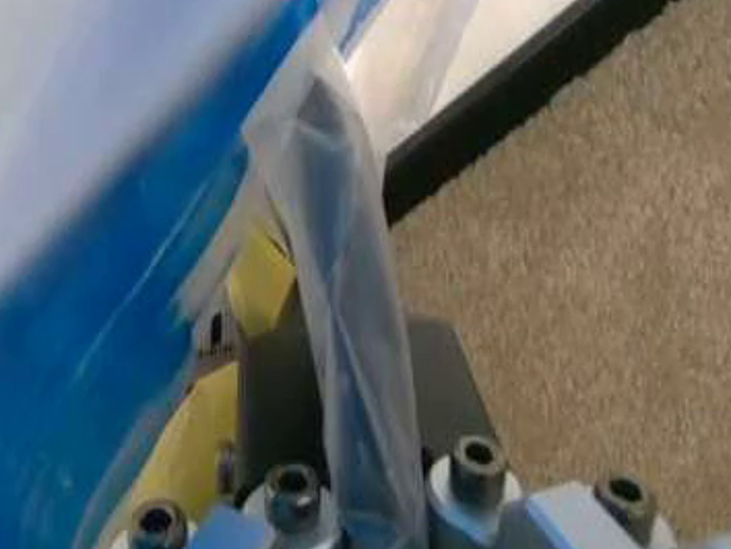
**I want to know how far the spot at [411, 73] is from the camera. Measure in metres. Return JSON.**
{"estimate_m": 0.48}

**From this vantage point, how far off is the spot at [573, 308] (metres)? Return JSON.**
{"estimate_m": 0.47}

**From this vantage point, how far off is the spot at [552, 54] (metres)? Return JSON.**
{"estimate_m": 0.51}

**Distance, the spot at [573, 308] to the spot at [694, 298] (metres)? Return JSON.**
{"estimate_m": 0.07}

